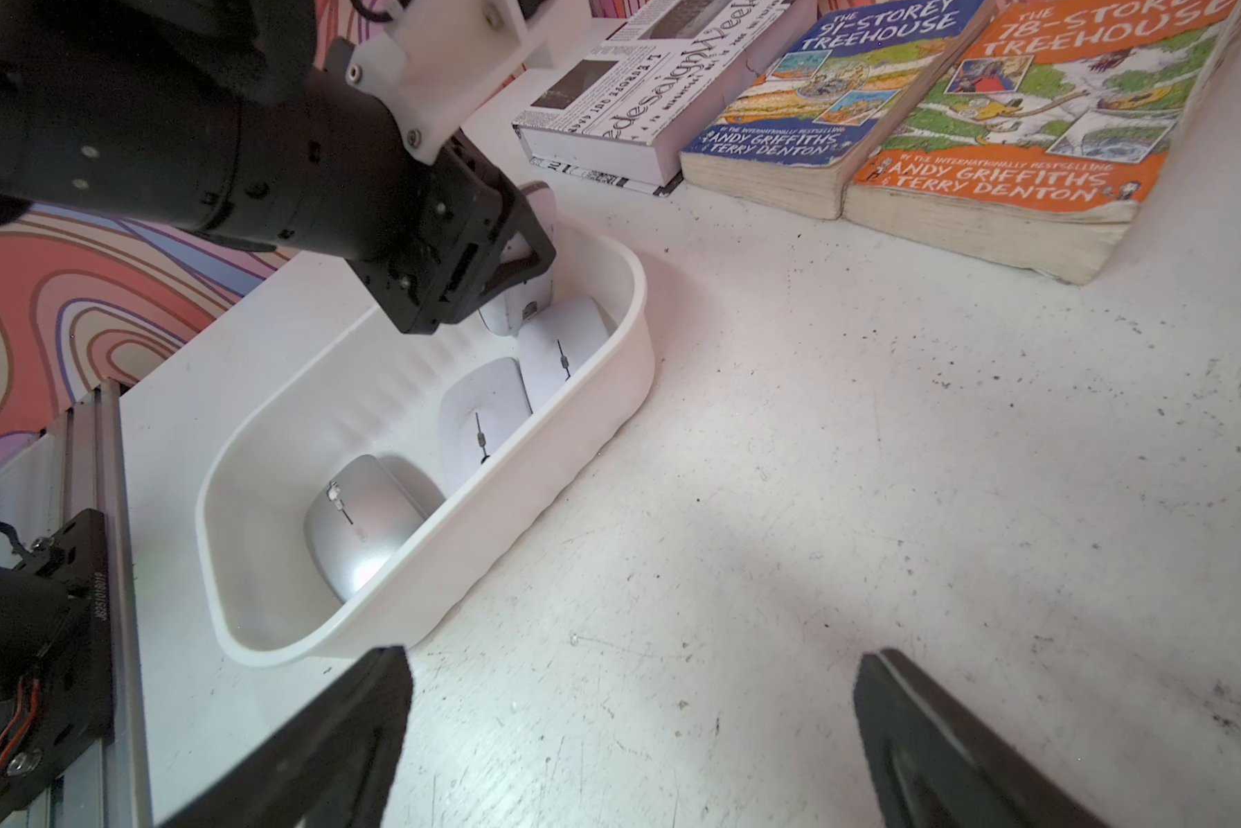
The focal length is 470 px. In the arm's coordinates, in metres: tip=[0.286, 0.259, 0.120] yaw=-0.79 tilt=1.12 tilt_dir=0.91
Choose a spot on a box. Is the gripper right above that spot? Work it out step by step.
Box: at (575, 442)
Where the gripper would land: (717, 727)
Error right in the picture ≈ -0.059 m
Error up in the picture ≈ 0.113 m
Picture right, in the arm's axes = (cos(yaw), sin(yaw)) = (cos(-0.79), sin(-0.79)) = (0.704, -0.710)
Picture up, in the arm's axes = (-sin(yaw), cos(yaw)) = (0.710, 0.704)
Move = error right × picture right + error up × picture up = -0.059 × (0.704, -0.710) + 0.113 × (0.710, 0.704) = (0.039, 0.121) m
New position = tip + move = (0.286, 0.259) + (0.039, 0.121) = (0.325, 0.380) m
Distance to move = √(0.039² + 0.121²) = 0.127 m
Lined up (within 0.02 m)? 0.127 ≥ 0.02, so no
